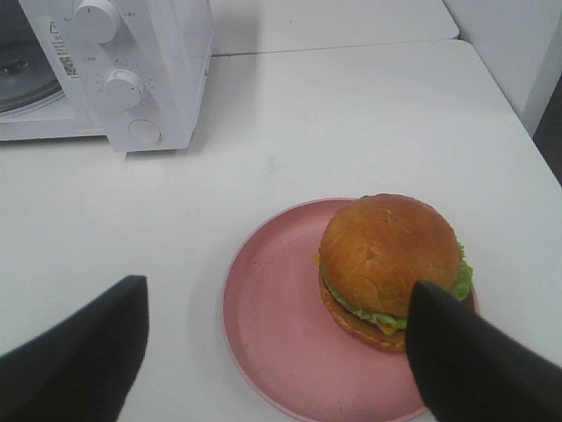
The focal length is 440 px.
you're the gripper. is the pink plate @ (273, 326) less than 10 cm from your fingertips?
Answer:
No
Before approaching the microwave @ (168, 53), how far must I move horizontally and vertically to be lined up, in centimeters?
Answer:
Left by 11.1 cm, then up by 4.6 cm
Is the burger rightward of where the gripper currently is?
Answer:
Yes
